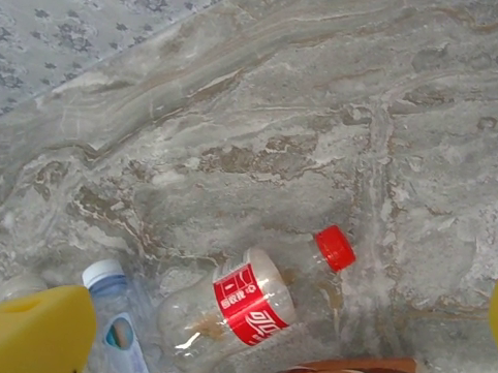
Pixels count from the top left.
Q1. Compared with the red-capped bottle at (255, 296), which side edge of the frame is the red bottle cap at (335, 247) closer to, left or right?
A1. right

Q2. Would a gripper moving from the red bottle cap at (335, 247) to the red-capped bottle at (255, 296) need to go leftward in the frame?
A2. yes

